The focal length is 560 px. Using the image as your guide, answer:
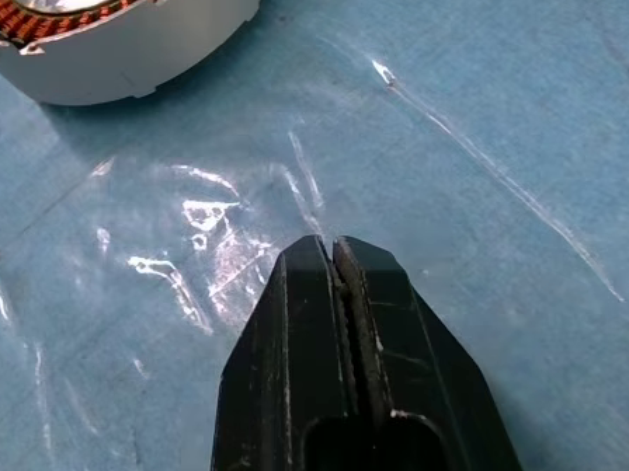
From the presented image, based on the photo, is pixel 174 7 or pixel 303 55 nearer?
pixel 174 7

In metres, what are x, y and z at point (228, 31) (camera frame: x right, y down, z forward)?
(-0.022, -0.052, 0.138)

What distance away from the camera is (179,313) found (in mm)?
129

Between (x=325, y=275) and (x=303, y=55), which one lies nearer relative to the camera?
(x=325, y=275)

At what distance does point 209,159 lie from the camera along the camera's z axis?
14.2 centimetres

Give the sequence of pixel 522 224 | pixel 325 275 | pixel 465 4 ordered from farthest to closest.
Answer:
1. pixel 465 4
2. pixel 522 224
3. pixel 325 275

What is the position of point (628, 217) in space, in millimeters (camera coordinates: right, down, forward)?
(62, -4, 116)

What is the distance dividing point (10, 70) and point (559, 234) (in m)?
0.14

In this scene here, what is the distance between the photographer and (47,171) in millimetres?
153

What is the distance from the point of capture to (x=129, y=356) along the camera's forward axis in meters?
0.13

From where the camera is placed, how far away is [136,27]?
122 mm

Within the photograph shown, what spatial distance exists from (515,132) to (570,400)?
0.06m

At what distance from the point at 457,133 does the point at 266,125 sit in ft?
0.15

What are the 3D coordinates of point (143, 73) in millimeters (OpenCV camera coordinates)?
(-42, -40, 133)

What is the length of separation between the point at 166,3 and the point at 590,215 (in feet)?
0.33

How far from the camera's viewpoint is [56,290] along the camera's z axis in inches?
5.45

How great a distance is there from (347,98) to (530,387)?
7.6 cm

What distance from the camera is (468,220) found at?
0.12 meters

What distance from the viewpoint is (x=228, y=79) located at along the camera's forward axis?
14.9cm

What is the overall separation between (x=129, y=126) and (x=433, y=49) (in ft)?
0.27

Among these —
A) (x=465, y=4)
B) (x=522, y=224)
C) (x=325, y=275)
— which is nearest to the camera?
(x=325, y=275)

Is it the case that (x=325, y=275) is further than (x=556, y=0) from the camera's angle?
No

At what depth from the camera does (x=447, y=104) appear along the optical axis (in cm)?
13.3
